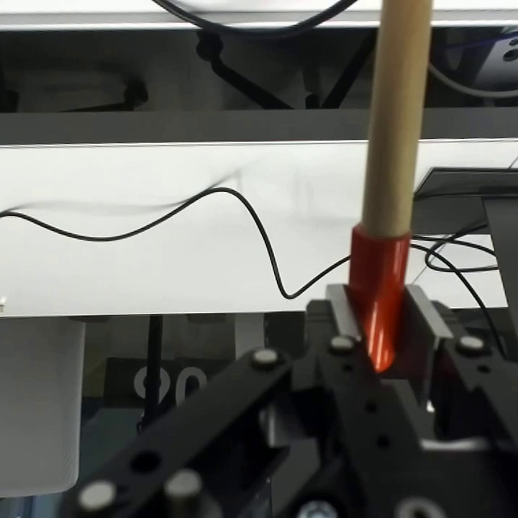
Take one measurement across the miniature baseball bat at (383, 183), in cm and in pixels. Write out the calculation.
Real size ≈ 1.4 cm
Endpoints: (364, 182), (413, 187)
Apparent size = √((413 − 364)² + (187 − 182)²) = 49 px
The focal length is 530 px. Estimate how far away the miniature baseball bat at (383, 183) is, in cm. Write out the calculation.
Distance from the camera = focal length × real size / apparent size = 530 × 1.4 / 49 = 15.1 cm
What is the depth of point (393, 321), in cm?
16.5
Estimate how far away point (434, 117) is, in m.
0.563
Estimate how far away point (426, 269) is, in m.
0.961
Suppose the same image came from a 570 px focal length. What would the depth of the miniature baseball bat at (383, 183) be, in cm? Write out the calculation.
Distance from the camera = focal length × real size / apparent size = 570 × 1.4 / 49 = 16.3 cm
